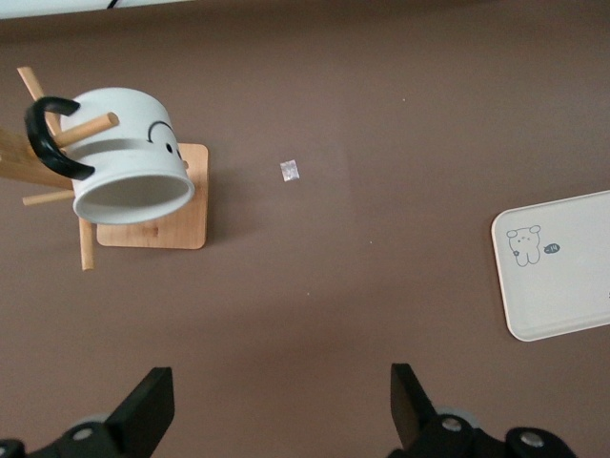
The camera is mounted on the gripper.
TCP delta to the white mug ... left 0.128 meters, up 0.099 meters and forward 0.124 meters
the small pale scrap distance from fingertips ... 0.449 meters
